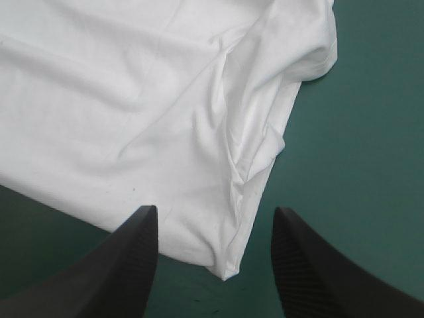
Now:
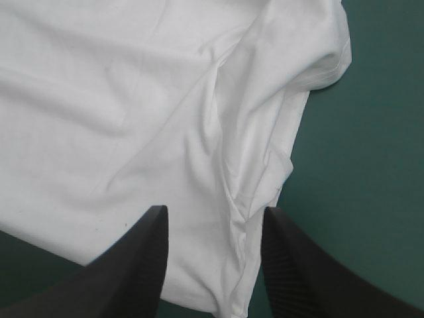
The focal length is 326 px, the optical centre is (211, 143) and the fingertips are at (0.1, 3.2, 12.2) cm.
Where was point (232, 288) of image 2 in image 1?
[228, 242]
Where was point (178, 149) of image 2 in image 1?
[186, 123]
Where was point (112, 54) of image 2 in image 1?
[130, 39]
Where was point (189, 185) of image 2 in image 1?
[195, 154]
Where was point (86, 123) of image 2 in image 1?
[102, 98]
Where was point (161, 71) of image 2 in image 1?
[175, 56]
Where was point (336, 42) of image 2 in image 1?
[326, 38]
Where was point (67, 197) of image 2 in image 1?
[79, 163]
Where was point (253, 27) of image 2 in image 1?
[258, 22]
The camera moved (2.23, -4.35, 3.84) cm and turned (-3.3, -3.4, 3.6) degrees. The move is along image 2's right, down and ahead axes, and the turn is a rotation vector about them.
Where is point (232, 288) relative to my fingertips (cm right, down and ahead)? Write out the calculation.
In image 1: (228, 242)
Lens distortion: small
With the camera's turn undone = (228, 242) rotated by (3.3, 3.4, -3.6) degrees = (253, 220)
Shift in y = 220 - 288 = -68 px
Pixels from centre = 220 - 143 = 77 px
Depth = (focal length * move down - pixels from centre * move ahead) / shift = (326 * (-4.35) - 77 * 3.84) / (-68) = (-1418.1 - 295.68) / (-68) = -1713.78 / (-68) = 25.2 cm
Right of the camera: about 1.6 cm
Down from the camera: about 11.1 cm
From the fingertips = (right, down, depth) - fingertips = (1.6, 11.1, 25.2) - (0.1, 3.2, 12.2) = (1.5, 7.9, 13.0) cm
Would the fingertips close on that exact spot? no
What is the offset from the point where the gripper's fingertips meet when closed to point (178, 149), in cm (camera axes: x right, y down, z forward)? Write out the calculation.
In image 1: (186, 123)
Lens distortion: small
With the camera's turn undone = (186, 123) rotated by (3.3, 3.4, -3.6) degrees = (204, 105)
Shift in y = 105 - 149 = -44 px
Pixels from centre = 105 - 143 = -38 px
Depth = (focal length * move down - pixels from centre * move ahead) / shift = (326 * (-4.35) - (-38) * 3.84) / (-44) = (-1418.1 - (-145.92)) / (-44) = -1272.18 / (-44) = 28.9 cm
Right of the camera = (x - centre x) * depth / focal length = (178 - 211) * 28.9 / 326 = -2.9 cm
Down from the camera = (y - centre y) * depth / focal length = (149 - 143) * 28.9 / 326 = 0.5 cm
From the fingertips = (right, down, depth) - fingertips = (-2.9, 0.5, 28.9) - (0.1, 3.2, 12.2) = (-3.0, -2.7, 16.7) cm
Would the fingertips close on that exact spot? no
